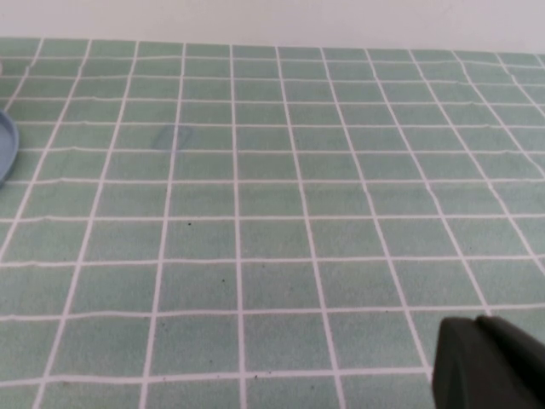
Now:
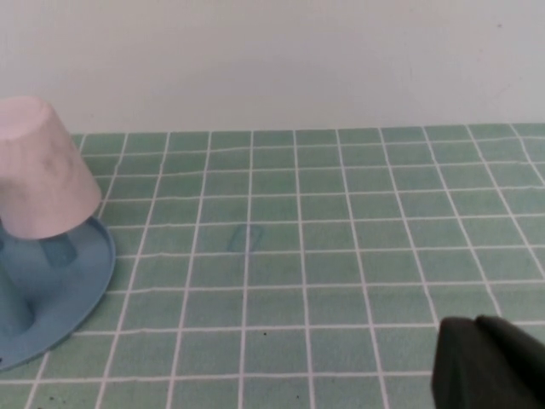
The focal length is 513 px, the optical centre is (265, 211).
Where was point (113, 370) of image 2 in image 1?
[8, 255]
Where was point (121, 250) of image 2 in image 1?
[27, 144]
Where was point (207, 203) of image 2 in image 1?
[130, 104]
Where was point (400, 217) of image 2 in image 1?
[340, 125]
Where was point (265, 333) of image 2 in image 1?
[190, 223]
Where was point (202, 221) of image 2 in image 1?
[124, 120]
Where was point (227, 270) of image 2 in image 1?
[150, 165]
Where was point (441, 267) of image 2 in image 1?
[381, 168]
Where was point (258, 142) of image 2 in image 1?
[191, 53]
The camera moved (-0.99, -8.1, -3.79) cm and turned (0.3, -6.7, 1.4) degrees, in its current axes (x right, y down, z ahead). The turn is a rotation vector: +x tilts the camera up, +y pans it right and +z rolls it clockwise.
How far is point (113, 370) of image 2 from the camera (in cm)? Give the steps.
In image 1: (8, 255)
Lens distortion: small
Corrected for the turn = (8, 255) rotated by (-0.3, 6.7, -1.4) degrees = (80, 261)
Parallax in y = 261 - 370 = -109 px
Pixels from centre = 261 - 211 = 50 px
Depth = (focal length · move down - pixels from centre · move ahead) / parallax = (513 · (-8.1) - 50 · (-3.79)) / (-109) = (-4155.3 - (-189.5)) / (-109) = -3965.8 / (-109) = 36.4 cm
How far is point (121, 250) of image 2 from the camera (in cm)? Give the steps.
In image 1: (27, 144)
Lens distortion: small
Corrected for the turn = (27, 144) rotated by (-0.3, 6.7, -1.4) degrees = (95, 155)
Parallax in y = 155 - 250 = -95 px
Pixels from centre = 155 - 211 = -56 px
Depth = (focal length · move down - pixels from centre · move ahead) / parallax = (513 · (-8.1) - (-56) · (-3.79)) / (-95) = (-4155.3 - 212.24) / (-95) = -4367.54 / (-95) = 46.0 cm
